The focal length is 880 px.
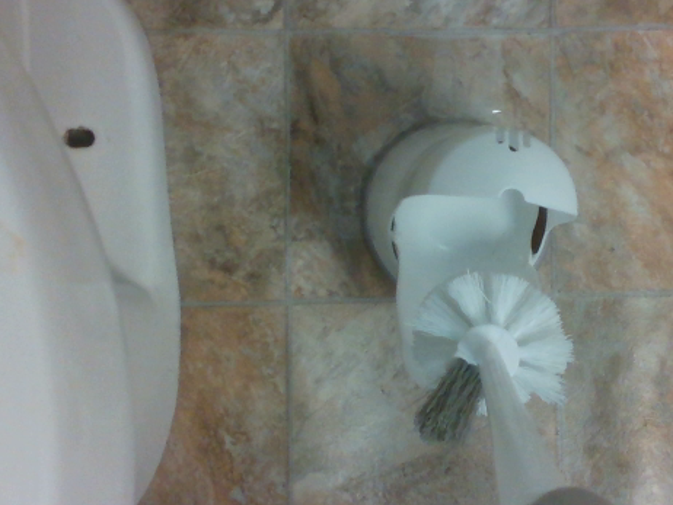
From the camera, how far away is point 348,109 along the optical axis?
0.644 meters

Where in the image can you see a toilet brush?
[490,331]

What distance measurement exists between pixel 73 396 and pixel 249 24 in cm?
41.6

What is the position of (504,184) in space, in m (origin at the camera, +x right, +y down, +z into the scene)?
(0.088, -0.036, 0.459)

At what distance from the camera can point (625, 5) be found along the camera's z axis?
0.641m

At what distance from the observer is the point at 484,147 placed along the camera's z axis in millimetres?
473

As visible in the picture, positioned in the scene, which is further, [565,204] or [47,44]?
[47,44]

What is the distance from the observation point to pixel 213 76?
2.110ft

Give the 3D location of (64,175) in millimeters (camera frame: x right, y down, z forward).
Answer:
(-94, -27, 312)

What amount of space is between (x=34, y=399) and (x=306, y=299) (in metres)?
0.378

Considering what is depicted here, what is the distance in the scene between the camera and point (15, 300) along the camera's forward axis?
10.84 inches

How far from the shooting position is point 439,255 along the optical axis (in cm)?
56.4

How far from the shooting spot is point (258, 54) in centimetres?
64.3

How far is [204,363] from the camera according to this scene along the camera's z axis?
25.45 inches

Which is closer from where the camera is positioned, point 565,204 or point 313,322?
point 565,204

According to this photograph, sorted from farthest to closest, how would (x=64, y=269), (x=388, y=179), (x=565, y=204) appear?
(x=388, y=179) → (x=565, y=204) → (x=64, y=269)

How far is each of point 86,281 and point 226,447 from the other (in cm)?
36.9

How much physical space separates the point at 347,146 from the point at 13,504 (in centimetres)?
41.3
